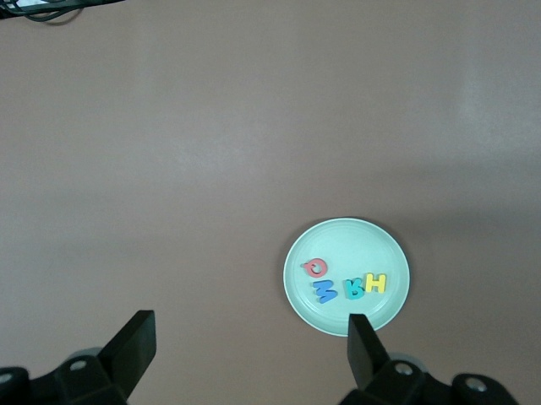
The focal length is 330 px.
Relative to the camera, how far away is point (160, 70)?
0.554 metres

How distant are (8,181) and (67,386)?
698 mm

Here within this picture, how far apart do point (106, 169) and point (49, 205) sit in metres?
0.143

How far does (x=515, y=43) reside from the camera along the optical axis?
47.5cm

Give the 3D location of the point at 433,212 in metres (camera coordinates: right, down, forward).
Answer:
(0.256, 0.010, 0.521)

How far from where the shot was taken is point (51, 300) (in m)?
0.645

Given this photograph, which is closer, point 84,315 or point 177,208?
point 177,208

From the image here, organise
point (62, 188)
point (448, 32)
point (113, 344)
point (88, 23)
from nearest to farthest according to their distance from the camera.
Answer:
point (113, 344)
point (448, 32)
point (88, 23)
point (62, 188)

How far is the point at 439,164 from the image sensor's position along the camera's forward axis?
1.676 feet

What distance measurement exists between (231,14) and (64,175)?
415 mm

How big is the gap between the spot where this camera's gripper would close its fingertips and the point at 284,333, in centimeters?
45.3

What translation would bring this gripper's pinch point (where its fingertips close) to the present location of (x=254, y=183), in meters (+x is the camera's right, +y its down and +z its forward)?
(-0.022, -0.101, 0.393)

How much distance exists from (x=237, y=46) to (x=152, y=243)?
0.372 m

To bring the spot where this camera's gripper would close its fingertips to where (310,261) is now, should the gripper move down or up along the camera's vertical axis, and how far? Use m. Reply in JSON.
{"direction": "down", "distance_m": 0.030}

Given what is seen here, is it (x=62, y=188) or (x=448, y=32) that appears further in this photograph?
(x=62, y=188)

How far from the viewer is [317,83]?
1.710 feet

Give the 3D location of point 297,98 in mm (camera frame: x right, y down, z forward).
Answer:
(39, -175, 529)

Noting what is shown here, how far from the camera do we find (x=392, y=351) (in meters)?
0.559

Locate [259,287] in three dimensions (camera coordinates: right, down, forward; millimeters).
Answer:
(-23, 144, 580)

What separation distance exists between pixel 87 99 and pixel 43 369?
1.802 ft

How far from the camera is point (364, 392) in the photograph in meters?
0.088

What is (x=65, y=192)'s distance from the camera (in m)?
0.610

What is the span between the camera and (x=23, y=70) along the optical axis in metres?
0.590

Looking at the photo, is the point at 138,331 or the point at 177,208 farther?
the point at 177,208

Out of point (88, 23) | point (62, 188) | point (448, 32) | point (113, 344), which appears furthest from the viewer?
point (62, 188)

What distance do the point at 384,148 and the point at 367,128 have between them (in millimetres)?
41

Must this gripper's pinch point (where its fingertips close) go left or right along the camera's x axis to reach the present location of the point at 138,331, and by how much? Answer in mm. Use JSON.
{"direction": "left", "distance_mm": 44}
